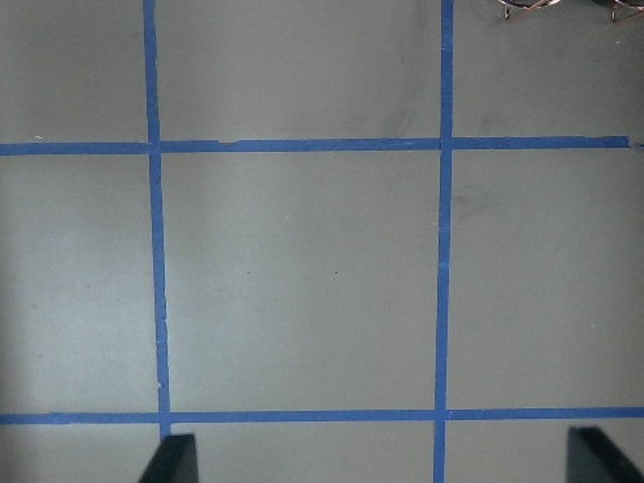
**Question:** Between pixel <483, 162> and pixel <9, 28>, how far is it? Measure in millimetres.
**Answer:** 406 mm

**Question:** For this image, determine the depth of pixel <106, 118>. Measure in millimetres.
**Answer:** 503 mm

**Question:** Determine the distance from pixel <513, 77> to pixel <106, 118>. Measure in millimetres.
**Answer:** 339 mm

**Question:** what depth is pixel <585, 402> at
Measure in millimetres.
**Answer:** 537 mm

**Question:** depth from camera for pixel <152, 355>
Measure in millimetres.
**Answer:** 538 mm

